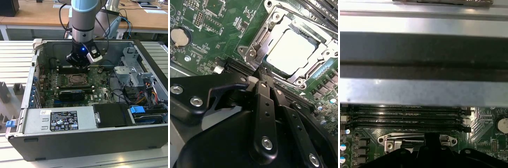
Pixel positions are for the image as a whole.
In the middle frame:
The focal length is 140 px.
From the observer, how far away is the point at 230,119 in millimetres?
75

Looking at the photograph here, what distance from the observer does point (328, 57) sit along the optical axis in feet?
0.511

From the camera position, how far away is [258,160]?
5.9cm

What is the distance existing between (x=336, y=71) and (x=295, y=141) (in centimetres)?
13.3

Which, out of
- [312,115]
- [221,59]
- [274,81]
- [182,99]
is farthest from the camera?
[274,81]

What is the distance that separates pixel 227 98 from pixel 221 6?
9.5 cm

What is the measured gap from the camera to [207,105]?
0.236 feet

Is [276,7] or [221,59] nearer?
[276,7]

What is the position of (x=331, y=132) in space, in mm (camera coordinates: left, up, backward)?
(-131, -82, -233)

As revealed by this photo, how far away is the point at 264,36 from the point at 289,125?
98 mm

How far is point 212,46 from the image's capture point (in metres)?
0.162

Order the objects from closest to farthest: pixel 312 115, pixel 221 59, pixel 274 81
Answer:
pixel 312 115 → pixel 221 59 → pixel 274 81

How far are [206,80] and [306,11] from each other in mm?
116

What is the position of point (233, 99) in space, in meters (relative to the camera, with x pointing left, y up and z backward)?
(0.016, -0.012, -0.107)

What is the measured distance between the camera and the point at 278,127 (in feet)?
0.288

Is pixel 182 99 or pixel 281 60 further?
pixel 281 60

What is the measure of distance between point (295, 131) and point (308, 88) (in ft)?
0.396

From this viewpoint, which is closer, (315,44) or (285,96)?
(315,44)

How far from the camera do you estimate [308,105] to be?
19.9cm

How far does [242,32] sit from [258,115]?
4.13 inches

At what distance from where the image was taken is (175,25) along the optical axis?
0.151 meters

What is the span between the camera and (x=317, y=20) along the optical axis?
13.8cm

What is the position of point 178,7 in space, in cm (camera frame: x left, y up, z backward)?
(7.7, 7.9, -14.0)
